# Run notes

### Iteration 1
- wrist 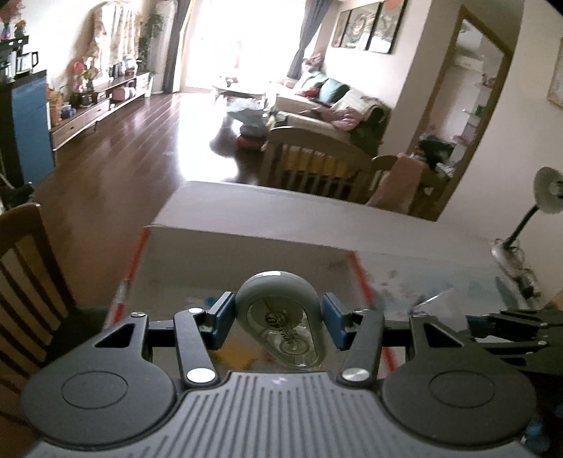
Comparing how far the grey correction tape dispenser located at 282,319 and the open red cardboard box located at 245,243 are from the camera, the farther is the open red cardboard box.
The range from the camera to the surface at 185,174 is 206.9 cm.
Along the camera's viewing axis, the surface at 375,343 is 7.8 cm out.

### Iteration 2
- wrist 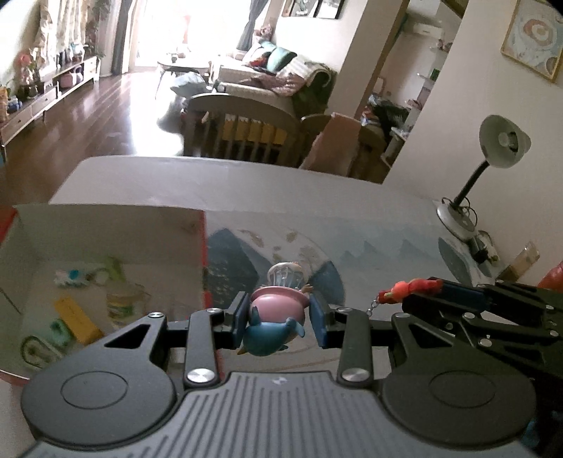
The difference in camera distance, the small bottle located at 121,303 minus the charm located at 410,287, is 6.1 cm.
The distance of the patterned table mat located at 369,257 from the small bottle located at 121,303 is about 44.2 cm.
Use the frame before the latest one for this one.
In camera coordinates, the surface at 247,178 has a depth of 221.3 cm.
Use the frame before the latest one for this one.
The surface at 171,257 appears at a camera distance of 33.3 cm.
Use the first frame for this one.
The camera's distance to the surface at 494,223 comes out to 96.3 cm.
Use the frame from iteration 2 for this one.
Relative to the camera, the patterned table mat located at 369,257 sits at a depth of 50.6 cm.
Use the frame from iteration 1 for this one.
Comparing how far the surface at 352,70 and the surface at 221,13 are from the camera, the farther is the surface at 221,13.
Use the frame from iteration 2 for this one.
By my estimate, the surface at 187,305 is 32.7 cm from the camera.
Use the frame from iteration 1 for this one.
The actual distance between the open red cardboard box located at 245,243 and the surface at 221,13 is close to 487.8 cm.
